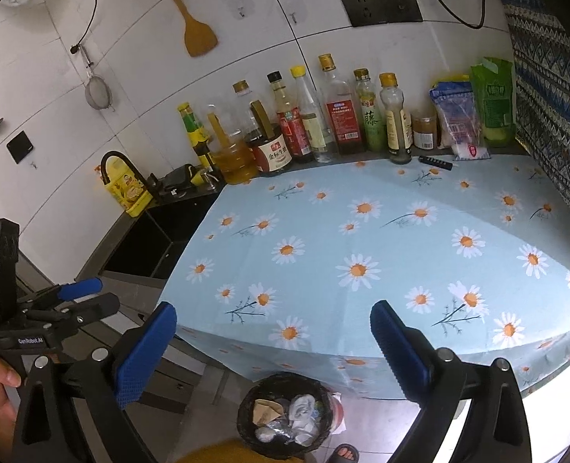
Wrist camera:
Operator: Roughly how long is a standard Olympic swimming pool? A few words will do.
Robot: About 50 metres
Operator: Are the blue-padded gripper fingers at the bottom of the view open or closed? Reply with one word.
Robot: Open
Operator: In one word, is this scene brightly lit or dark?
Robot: Bright
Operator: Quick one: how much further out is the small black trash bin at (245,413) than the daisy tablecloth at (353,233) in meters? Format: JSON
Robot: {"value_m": 0.115}
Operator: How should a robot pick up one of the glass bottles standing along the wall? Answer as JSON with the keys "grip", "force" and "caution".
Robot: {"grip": "around the middle of the body", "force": "firm but gentle", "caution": "keep it upright and avoid knocking the neighbouring bottles"}
